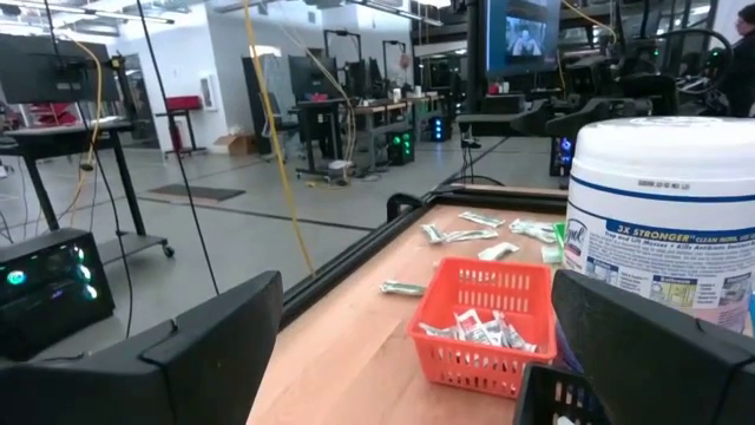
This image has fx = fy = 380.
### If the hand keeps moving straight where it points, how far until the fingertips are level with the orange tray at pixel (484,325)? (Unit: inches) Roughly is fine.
~8 inches.

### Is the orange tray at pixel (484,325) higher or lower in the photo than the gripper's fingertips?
Lower.

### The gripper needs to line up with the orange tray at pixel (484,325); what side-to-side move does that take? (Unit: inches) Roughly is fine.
Right by 4 inches.

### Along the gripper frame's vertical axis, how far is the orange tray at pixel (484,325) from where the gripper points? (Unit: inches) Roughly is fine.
Down by 7 inches.

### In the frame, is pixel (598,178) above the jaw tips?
Yes.

